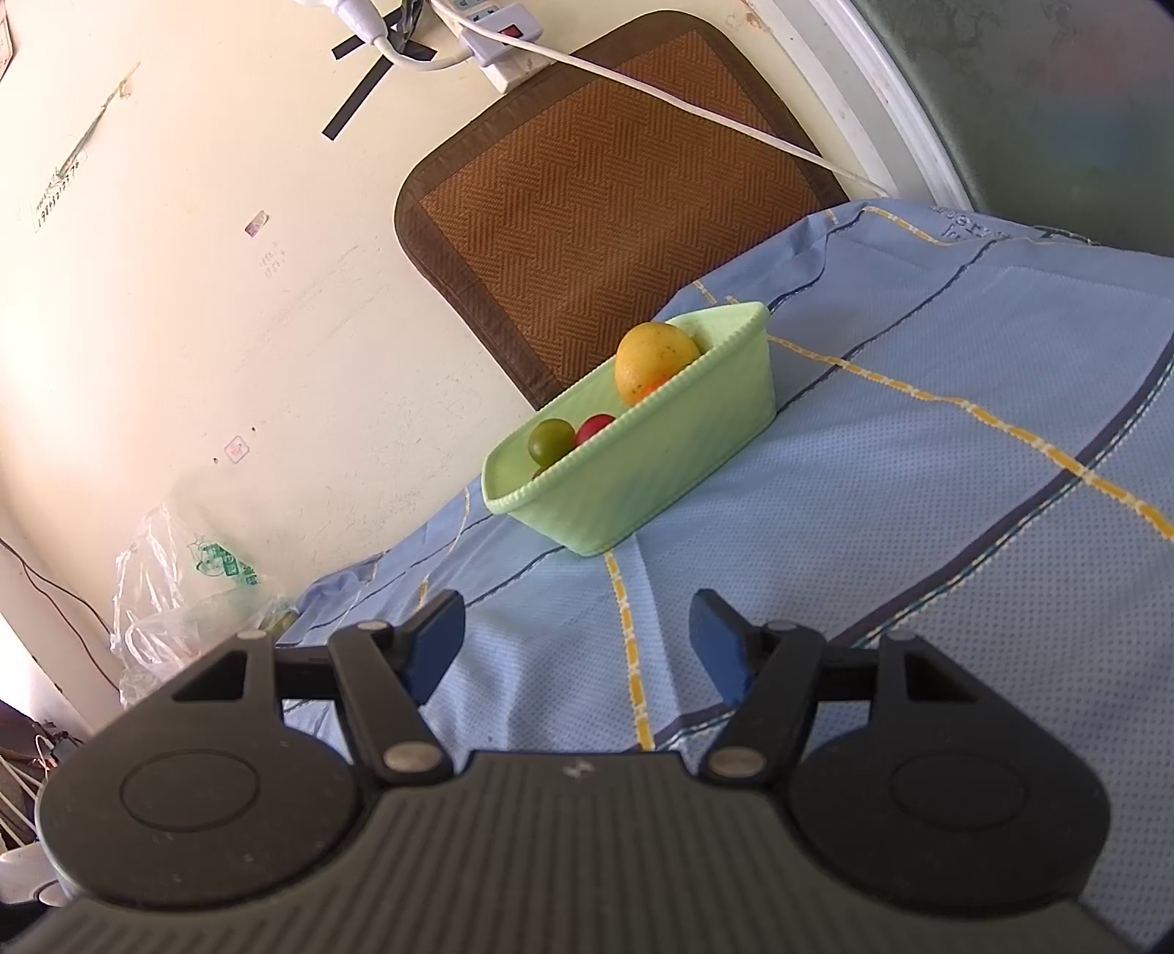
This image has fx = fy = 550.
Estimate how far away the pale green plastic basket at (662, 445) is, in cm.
25.9
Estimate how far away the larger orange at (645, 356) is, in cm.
35.4
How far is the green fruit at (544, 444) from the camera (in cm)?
30.2
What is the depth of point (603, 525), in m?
0.26
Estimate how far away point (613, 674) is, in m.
0.18
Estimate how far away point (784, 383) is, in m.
0.29
